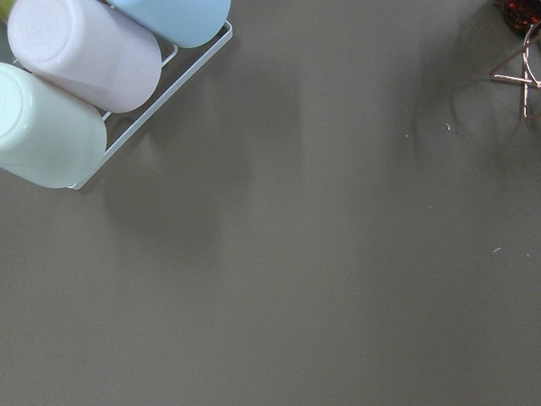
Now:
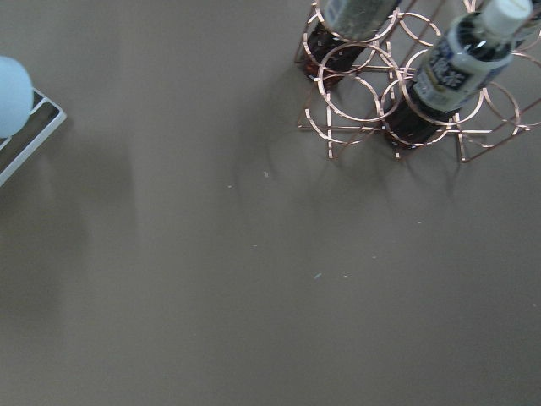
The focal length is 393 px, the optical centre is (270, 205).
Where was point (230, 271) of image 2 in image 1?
[399, 230]
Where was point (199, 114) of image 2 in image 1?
[378, 48]
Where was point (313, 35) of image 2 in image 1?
out of view
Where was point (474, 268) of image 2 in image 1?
out of view
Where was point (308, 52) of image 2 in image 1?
out of view
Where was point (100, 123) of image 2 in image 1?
[269, 47]
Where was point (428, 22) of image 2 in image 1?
out of view
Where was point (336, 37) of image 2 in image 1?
out of view
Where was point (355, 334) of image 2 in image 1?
[531, 321]
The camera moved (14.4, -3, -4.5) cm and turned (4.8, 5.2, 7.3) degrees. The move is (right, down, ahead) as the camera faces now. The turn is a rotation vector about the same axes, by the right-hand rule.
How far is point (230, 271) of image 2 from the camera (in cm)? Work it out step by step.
In image 1: (399, 230)
Lens distortion: small
With the camera's turn undone = (399, 230) rotated by (-4.8, -5.2, -7.3) degrees = (366, 248)
Parallax in x = 366 - 230 = 136 px
Pixels from centre = 366 - 270 = 96 px
Depth = (focal length * move right - pixels from centre * move ahead) / parallax = (393 * 14.4 - 96 * (-4.5)) / 136 = (5659.2 - (-432)) / 136 = 6091.2 / 136 = 44.8 cm
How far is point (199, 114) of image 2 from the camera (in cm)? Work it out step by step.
In image 1: (378, 48)
Lens distortion: small
With the camera's turn undone = (378, 48) rotated by (-4.8, -5.2, -7.3) degrees = (320, 78)
Parallax in x = 320 - 199 = 121 px
Pixels from centre = 320 - 270 = 50 px
Depth = (focal length * move right - pixels from centre * move ahead) / parallax = (393 * 14.4 - 50 * (-4.5)) / 121 = (5659.2 - (-225)) / 121 = 5884.2 / 121 = 48.6 cm
